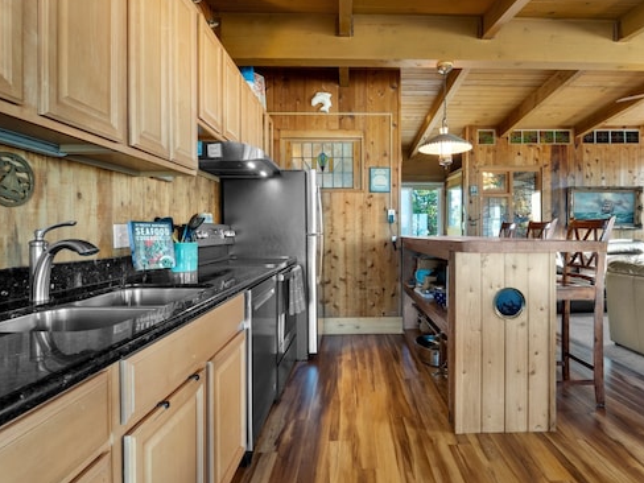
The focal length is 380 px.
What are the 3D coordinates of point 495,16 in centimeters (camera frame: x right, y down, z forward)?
(138, -177, 285)

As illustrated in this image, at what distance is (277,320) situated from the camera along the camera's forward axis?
7.87 feet

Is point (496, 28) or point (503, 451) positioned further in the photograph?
point (496, 28)

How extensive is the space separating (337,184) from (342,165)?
0.70 feet

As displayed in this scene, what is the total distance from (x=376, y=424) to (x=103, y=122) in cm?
196

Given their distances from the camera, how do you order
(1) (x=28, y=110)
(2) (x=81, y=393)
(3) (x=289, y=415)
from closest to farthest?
(2) (x=81, y=393) < (1) (x=28, y=110) < (3) (x=289, y=415)

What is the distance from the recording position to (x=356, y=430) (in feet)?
6.82

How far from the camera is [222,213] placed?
10.9 ft

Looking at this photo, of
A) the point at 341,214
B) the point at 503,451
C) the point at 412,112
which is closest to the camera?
the point at 503,451

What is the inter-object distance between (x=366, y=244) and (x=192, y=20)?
2.68 meters

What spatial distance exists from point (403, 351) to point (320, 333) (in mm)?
890

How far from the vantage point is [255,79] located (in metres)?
3.38

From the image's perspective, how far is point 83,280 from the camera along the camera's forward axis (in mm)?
1614

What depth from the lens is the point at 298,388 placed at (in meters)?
2.68

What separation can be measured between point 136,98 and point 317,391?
2.06 m

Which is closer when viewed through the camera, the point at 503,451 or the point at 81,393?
the point at 81,393

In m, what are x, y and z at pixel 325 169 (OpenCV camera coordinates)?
(0.05, -0.79, 4.15)

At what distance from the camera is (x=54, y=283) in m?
1.48

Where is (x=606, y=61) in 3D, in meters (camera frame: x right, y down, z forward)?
(2.52, -1.59, 3.12)

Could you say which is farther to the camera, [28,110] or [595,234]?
[595,234]

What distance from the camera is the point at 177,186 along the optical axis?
252 centimetres

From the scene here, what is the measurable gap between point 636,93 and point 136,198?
21.6ft

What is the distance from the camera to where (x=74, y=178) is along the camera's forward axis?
1.60 metres
